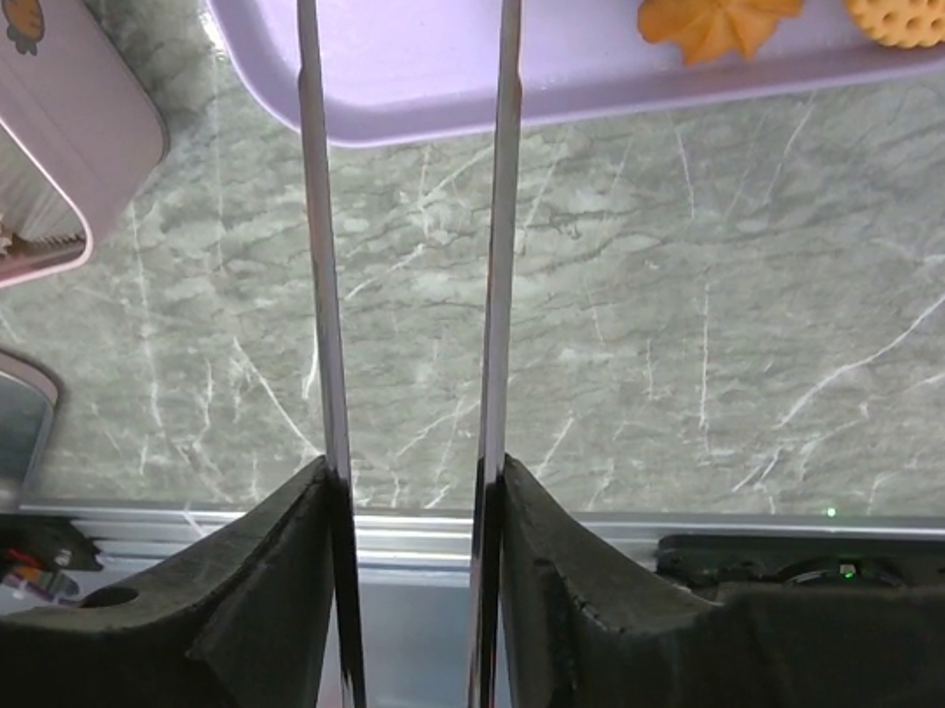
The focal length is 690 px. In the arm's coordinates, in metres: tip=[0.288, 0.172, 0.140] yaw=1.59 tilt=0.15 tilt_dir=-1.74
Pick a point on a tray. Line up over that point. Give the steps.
Tray: pixel (411, 41)
Where the gripper would land: (416, 473)
Gap right in the picture ≈ -0.022 m
Gap up in the picture ≈ 0.040 m
Picture right, in the arm's axes = (cos(yaw), sin(yaw)) = (cos(1.59), sin(1.59)) = (-0.019, 1.000)
Picture up, in the arm's axes = (-sin(yaw), cos(yaw)) = (-1.000, -0.019)
Move = gap right × picture right + gap up × picture up = -0.022 × (-0.019, 1.000) + 0.040 × (-1.000, -0.019) = (-0.040, -0.023) m
Goal = tip + move = (0.288, 0.172) + (-0.040, -0.023) = (0.248, 0.149) m
Distance to move = √((-0.040)² + (-0.023)²) = 0.046 m
Lined up before moving (within 0.02 m)? 0.046 ≥ 0.02, so no
